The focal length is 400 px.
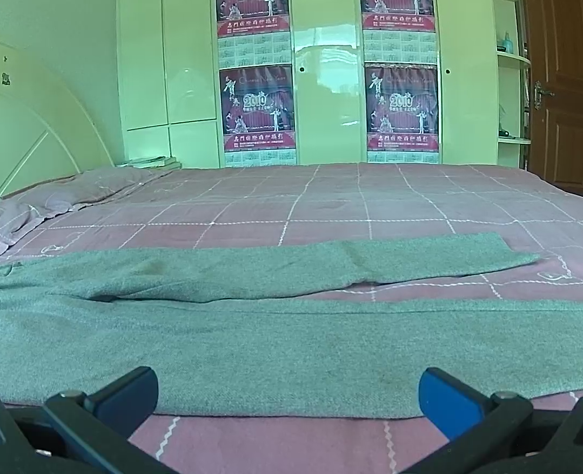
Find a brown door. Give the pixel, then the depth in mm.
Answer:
(565, 87), 2128 mm

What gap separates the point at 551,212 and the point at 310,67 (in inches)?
59.41

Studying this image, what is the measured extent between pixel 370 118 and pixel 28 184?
1.611 meters

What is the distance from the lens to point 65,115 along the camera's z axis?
1533mm

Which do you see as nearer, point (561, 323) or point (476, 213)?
point (561, 323)

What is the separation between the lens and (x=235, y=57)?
6.385ft

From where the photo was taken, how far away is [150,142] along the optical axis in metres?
2.128

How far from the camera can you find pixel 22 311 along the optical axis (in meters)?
0.428

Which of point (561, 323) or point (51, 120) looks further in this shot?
point (51, 120)

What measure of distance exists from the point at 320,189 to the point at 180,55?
141.5cm

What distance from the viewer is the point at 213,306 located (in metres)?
0.441

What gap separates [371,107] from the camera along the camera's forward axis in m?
1.968

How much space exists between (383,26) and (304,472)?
208.0 centimetres

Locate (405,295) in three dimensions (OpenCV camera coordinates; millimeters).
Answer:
(129, 64, 441)

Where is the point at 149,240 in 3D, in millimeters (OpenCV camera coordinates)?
(-264, 3, 722)

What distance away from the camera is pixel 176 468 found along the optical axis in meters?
0.217

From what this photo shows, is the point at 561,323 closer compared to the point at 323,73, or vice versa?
the point at 561,323

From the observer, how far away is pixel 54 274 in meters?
0.538
